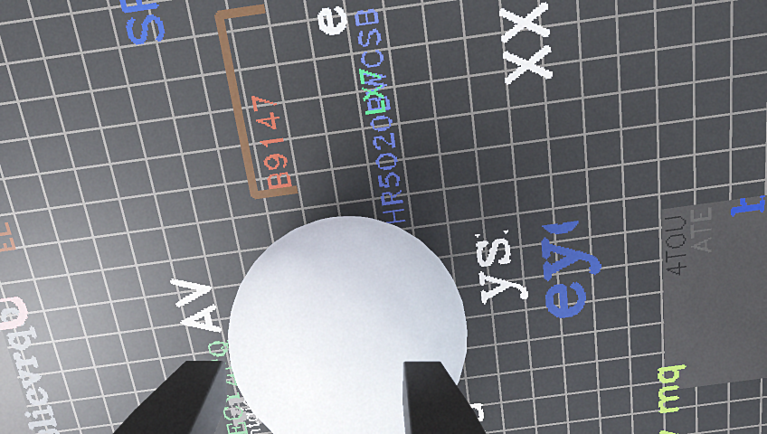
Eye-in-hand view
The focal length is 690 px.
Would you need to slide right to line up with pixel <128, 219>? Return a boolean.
false
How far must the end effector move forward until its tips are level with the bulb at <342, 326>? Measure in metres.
About 0.018 m, forward only.
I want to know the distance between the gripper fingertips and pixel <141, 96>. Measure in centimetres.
It's 9.8 cm.
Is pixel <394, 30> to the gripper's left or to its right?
Should be right.
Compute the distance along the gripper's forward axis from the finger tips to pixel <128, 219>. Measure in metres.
About 0.072 m.
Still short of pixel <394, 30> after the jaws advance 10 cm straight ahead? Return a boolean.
false
